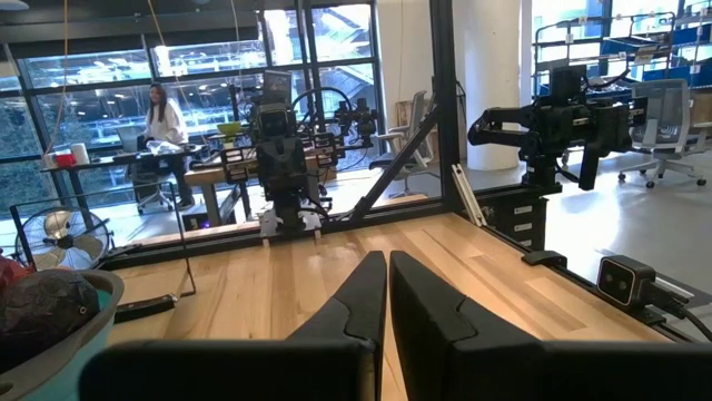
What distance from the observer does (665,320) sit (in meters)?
0.370

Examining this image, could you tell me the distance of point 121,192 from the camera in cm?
365.9

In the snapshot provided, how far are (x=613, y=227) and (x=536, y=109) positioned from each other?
2407mm

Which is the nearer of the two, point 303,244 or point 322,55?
point 303,244

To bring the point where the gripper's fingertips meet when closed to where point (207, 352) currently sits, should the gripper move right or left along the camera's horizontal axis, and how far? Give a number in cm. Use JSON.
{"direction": "left", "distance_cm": 2.4}

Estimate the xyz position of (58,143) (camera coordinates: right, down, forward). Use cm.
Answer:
(-310.4, -63.4, 368.9)

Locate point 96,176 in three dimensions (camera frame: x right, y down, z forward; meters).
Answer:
(-2.684, -0.285, 3.655)

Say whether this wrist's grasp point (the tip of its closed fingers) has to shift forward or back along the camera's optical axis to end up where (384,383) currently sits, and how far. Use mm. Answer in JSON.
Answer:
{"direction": "forward", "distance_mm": 232}

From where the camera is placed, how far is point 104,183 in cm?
367.4

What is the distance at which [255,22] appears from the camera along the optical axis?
371.8 centimetres

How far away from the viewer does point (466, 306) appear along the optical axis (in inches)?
2.74

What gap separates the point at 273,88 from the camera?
25.58 inches

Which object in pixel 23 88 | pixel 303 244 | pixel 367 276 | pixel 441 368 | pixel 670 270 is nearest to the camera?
pixel 441 368

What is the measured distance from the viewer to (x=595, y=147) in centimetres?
74.1

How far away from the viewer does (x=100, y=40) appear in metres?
3.603

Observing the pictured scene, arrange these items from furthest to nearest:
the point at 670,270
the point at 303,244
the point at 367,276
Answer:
the point at 670,270
the point at 303,244
the point at 367,276

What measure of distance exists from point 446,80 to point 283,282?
0.512 metres

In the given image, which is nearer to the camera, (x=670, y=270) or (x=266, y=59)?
(x=670, y=270)

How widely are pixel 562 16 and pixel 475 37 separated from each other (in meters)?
1.175

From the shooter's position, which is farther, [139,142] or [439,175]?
[139,142]

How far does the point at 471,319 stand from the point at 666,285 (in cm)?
44.1

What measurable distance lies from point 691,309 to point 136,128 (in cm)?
438.2

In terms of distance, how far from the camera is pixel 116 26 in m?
3.597

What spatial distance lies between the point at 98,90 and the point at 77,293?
14.322 feet

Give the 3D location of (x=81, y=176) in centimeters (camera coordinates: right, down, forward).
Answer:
(-282.6, -28.5, 364.4)

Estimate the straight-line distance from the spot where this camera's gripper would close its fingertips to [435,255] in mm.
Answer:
514

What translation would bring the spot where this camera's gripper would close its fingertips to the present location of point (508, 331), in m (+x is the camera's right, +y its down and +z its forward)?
(0.015, 0.002, -0.049)
